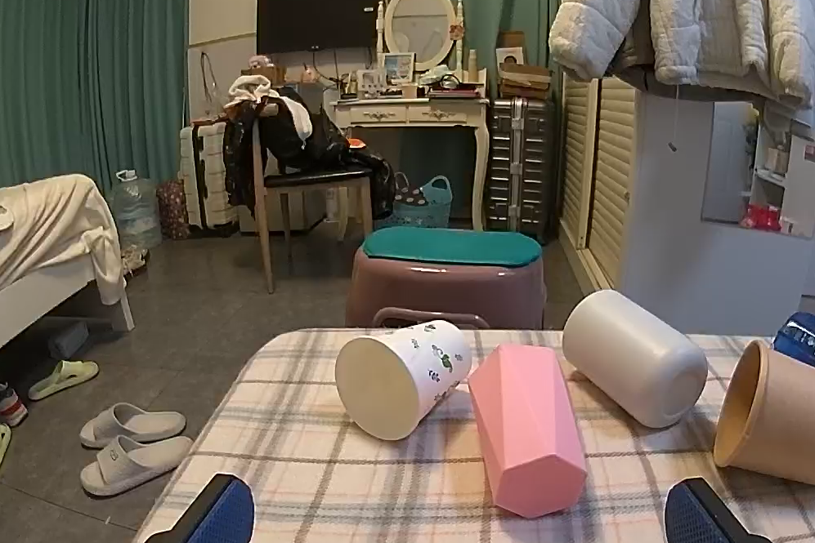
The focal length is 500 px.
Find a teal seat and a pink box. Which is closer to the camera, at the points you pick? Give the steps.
Teal seat: at (405, 245), depth ≈ 85.8 cm
Pink box: at (533, 455), depth ≈ 25.0 cm
Compare the depths: 25.0 < 85.8
Answer: pink box
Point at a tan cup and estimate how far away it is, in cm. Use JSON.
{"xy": [792, 421], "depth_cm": 24.9}
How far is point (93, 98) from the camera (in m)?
2.54
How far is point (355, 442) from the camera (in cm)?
32.8
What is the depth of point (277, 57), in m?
2.40
